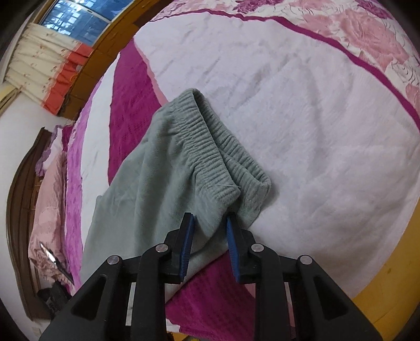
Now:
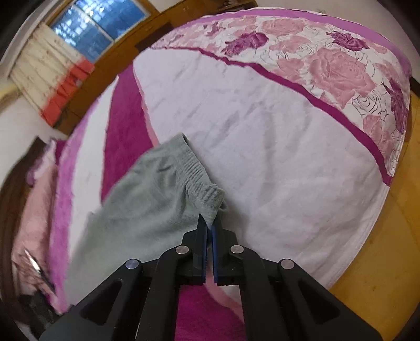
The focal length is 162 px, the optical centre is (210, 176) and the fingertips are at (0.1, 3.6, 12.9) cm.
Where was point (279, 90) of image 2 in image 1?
[313, 44]
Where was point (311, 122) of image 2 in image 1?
[356, 81]
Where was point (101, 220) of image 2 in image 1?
[110, 203]
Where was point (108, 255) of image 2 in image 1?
[120, 243]
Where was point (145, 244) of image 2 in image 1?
[157, 226]
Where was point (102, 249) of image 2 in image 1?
[113, 234]
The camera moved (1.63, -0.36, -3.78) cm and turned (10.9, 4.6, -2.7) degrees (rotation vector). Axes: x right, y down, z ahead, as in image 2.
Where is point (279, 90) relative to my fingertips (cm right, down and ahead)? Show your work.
Match in image 1: (313, 44)
Lens distortion: too large to triangulate
Depth ≈ 16.7 cm
Right of the camera ≈ 8.6 cm
Down from the camera ≈ -10.6 cm
Offset = (right, down, depth) - fingertips = (8.6, -10.6, 16.7) - (0.1, 3.6, 12.9) = (8.5, -14.2, 3.8) cm
Would closing now pinch that exact spot? no
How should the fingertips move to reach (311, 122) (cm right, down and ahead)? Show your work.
Match in image 1: (356, 81)
Lens distortion: too large to triangulate
Depth ≈ 13.5 cm
Right of the camera ≈ 10.4 cm
Down from the camera ≈ -5.5 cm
Offset = (right, down, depth) - fingertips = (10.4, -5.5, 13.5) - (0.1, 3.6, 12.9) = (10.3, -9.1, 0.6) cm
Would closing now pinch that exact spot? no
